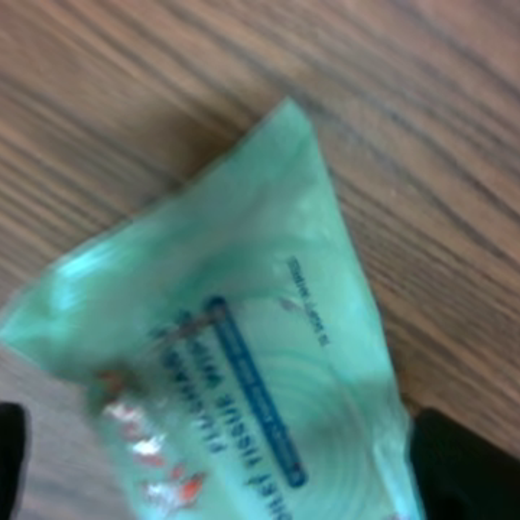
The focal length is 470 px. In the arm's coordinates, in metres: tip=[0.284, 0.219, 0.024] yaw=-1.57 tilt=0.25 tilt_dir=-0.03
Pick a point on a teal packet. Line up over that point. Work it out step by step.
Teal packet: at (204, 315)
Spot straight below the gripper: (220, 372)
Gap right in the picture ~ -0.004 m
Gap up in the picture ~ 0.014 m
Picture right, in the arm's axes = (cos(yaw), sin(yaw)) = (cos(-1.57), sin(-1.57)) = (0.001, -1.000)
Picture up, in the arm's axes = (-sin(yaw), cos(yaw)) = (1.000, 0.001)
Move = gap right * picture right + gap up * picture up = -0.004 * (0.001, -1.000) + 0.014 * (1.000, 0.001) = (0.014, 0.004) m
New position = tip + move = (0.284, 0.219) + (0.014, 0.004) = (0.298, 0.223) m
Length of the move = sqrt(0.014**2 + 0.004**2) = 0.015 m
Lined up before moving (within 0.02 m)? 0.015 < 0.02, so yes
